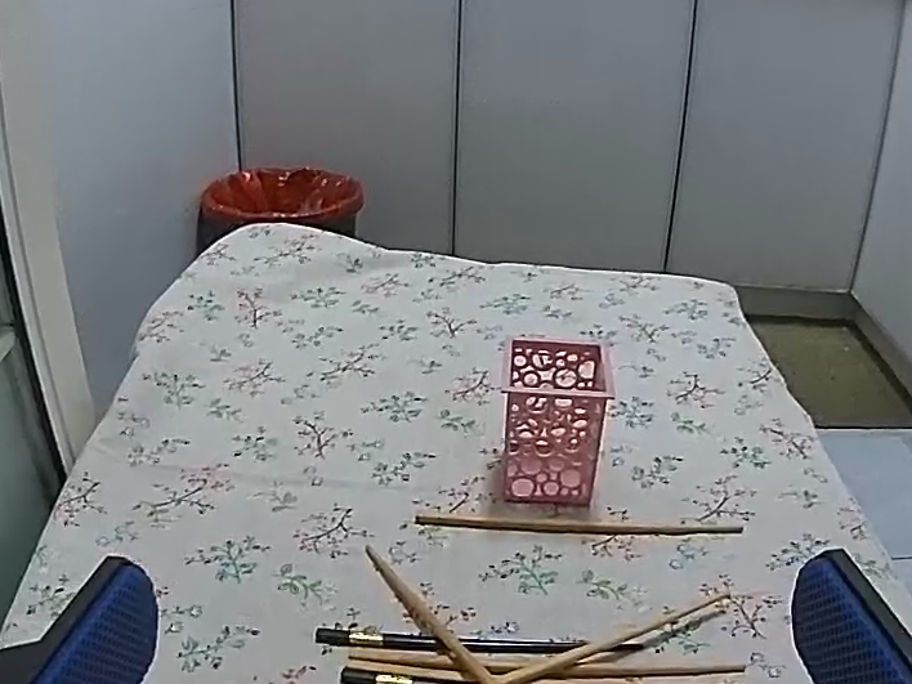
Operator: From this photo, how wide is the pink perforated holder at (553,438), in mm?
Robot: About 69 mm.
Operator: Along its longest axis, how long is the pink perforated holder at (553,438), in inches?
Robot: About 4.9 in.
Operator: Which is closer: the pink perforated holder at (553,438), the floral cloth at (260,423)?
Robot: The pink perforated holder.
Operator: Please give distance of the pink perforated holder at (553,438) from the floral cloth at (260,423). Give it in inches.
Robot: About 9.9 in.
